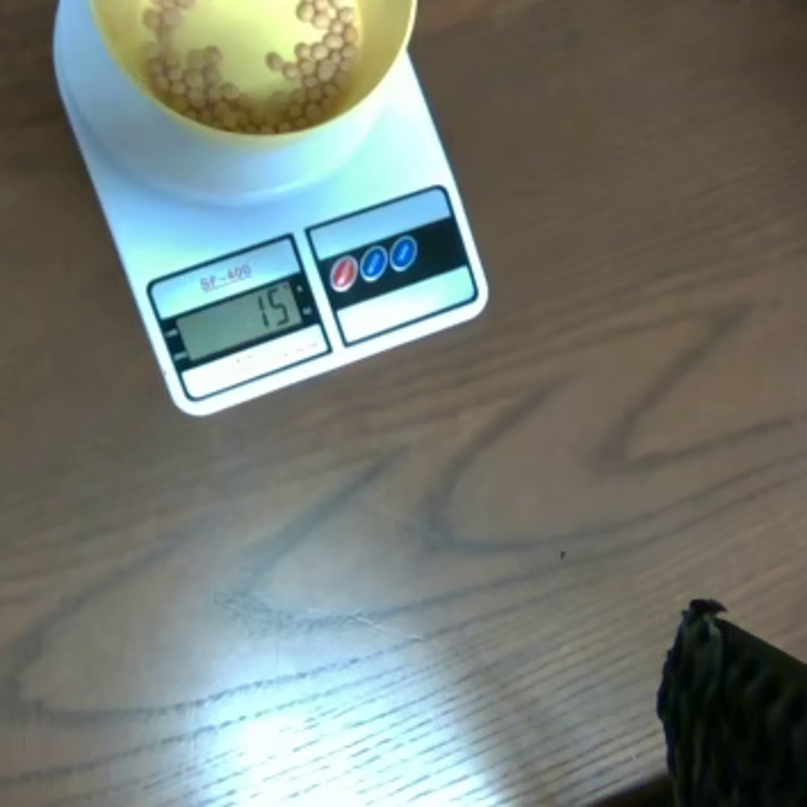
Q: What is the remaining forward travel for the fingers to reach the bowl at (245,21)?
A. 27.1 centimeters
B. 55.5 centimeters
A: A
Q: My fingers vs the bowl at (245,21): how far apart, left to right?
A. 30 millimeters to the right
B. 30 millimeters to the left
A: B
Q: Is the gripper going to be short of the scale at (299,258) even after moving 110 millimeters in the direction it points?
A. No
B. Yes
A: B
